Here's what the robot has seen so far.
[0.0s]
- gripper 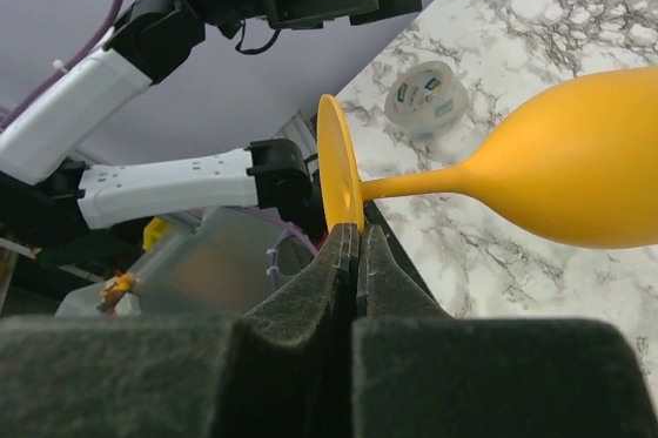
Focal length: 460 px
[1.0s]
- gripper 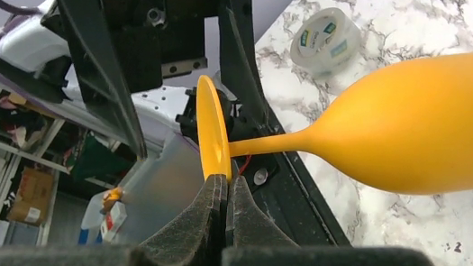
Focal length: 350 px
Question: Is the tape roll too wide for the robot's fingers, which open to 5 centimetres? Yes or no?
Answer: yes

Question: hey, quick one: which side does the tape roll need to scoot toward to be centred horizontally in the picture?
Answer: left

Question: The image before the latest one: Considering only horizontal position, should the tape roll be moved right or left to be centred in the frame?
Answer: left

